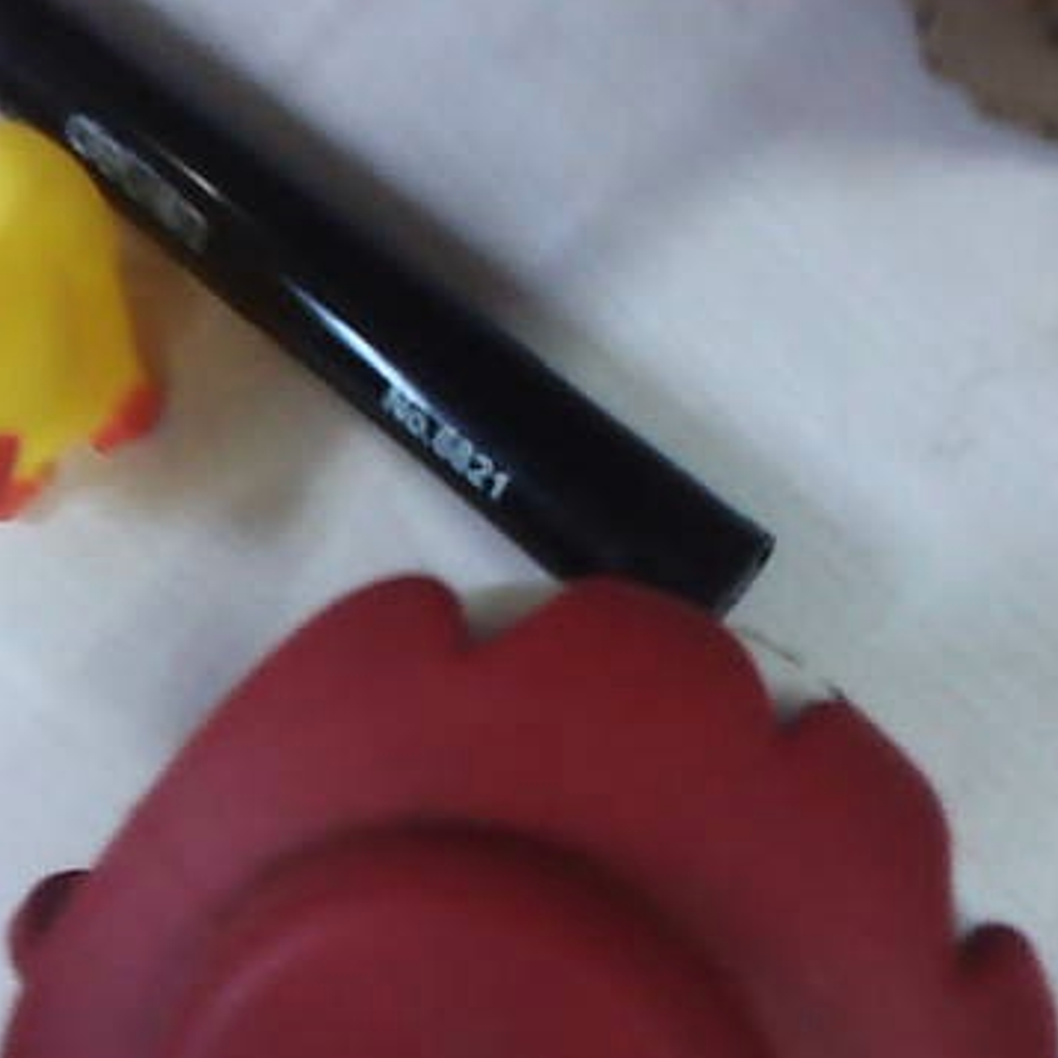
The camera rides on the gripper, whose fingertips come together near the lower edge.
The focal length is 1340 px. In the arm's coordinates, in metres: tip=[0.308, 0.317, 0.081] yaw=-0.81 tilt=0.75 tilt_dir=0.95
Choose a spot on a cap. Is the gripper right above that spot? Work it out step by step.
Cap: at (531, 982)
Spot straight below the gripper: (454, 1029)
Error right in the picture ~ 0.010 m
Error up in the picture ~ 0.008 m
Picture right, in the arm's axes = (cos(yaw), sin(yaw)) = (cos(-0.81), sin(-0.81)) = (0.689, -0.724)
Picture up, in the arm's axes = (-sin(yaw), cos(yaw)) = (0.724, 0.689)
Move = error right * picture right + error up * picture up = 0.010 * (0.689, -0.724) + 0.008 * (0.724, 0.689) = (0.013, -0.002) m
Target = tip + move = (0.308, 0.317) + (0.013, -0.002) = (0.321, 0.315) m
Distance to move = sqrt(0.013**2 + (-0.002)**2) = 0.013 m
Lined up (within 0.02 m)? 0.013 < 0.02, so yes
